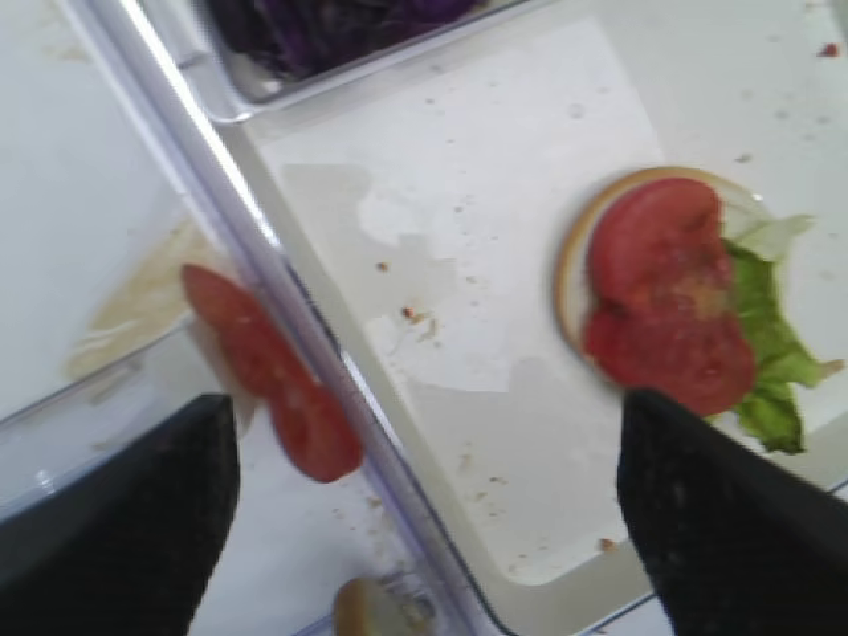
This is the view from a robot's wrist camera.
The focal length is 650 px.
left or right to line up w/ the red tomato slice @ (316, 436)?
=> left
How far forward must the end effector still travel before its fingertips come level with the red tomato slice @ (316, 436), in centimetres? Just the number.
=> 8.2
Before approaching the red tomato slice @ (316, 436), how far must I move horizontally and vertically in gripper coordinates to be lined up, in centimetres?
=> 3.7 left; 5.6 down
